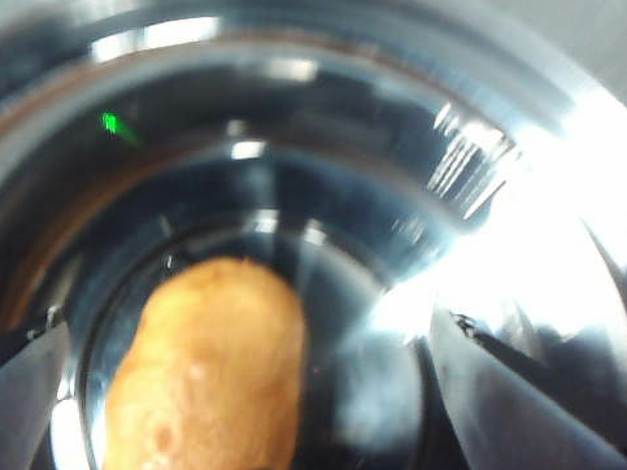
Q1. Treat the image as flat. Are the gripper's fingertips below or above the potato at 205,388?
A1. above

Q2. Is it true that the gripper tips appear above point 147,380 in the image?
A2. yes

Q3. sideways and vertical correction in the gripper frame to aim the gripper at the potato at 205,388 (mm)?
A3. left by 12 millimetres / down by 30 millimetres

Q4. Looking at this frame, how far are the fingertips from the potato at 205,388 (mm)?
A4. 37 millimetres

